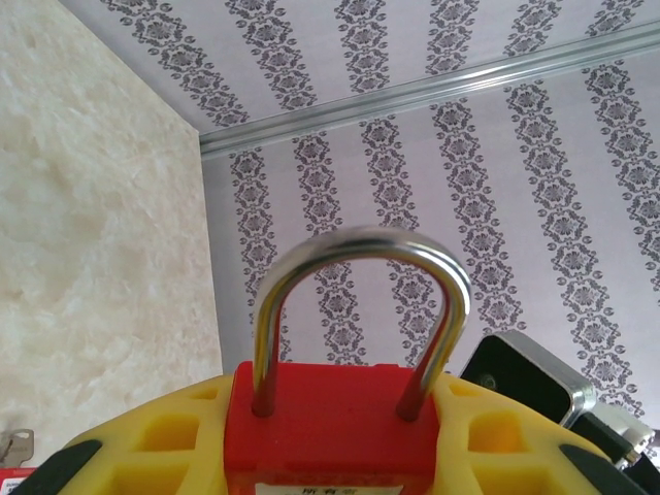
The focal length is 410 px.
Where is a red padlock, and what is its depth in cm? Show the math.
Position in the image: (335, 435)
Edge pixels: (256, 349), (432, 386)
Size in pixels = sqrt((432 - 256)^2 + (386 - 349)^2) = 180 px
Actual size ≈ 3.2 cm
Distance = focal length * actual size / size in pixels = 410 * 3.2 / 180 = 7.3 cm
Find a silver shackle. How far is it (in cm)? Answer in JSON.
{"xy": [390, 242], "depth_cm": 4.9}
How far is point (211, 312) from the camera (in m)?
0.687
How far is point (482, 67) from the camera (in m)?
0.724
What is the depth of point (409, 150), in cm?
75.5
